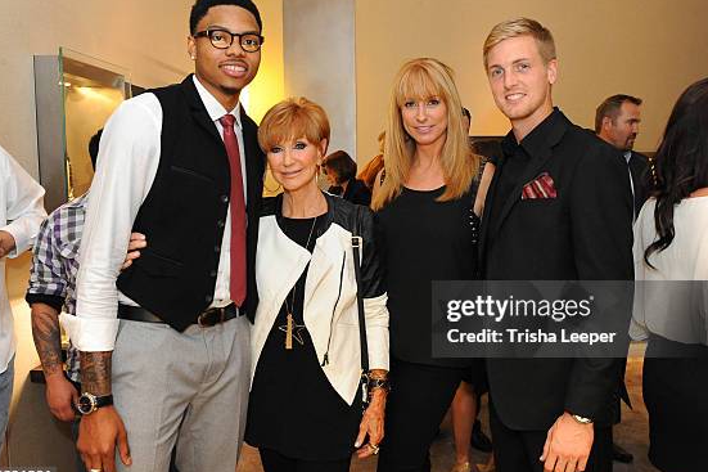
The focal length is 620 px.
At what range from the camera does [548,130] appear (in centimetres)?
168

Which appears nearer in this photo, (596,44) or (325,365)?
(325,365)

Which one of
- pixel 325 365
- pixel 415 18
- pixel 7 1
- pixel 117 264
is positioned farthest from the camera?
pixel 415 18

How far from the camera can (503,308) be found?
5.82ft

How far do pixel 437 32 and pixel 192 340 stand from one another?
18.1 ft

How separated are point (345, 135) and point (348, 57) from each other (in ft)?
2.12

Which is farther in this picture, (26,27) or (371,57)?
(371,57)

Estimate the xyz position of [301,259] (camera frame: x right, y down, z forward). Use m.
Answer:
(-0.16, 0.07, 1.85)

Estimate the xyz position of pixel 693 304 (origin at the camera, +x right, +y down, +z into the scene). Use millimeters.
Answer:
(963, 193, 1748)

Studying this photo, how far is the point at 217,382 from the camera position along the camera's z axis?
5.74 ft

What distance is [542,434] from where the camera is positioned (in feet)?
5.56

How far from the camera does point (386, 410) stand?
212 centimetres

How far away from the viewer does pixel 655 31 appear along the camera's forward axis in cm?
658

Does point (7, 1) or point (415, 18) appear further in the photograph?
point (415, 18)

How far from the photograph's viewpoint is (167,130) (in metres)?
1.58

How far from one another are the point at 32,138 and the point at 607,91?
19.0 ft

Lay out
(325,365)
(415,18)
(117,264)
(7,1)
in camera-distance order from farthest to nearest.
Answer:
(415,18) > (7,1) > (325,365) > (117,264)

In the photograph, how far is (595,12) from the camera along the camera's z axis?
6508 mm

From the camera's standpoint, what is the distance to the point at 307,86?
17.1 feet

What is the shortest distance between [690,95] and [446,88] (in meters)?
0.75

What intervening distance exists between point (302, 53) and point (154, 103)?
377cm

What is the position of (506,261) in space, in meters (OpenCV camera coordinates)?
(0.42, 0.07, 1.70)

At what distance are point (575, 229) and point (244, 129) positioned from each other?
1010 millimetres
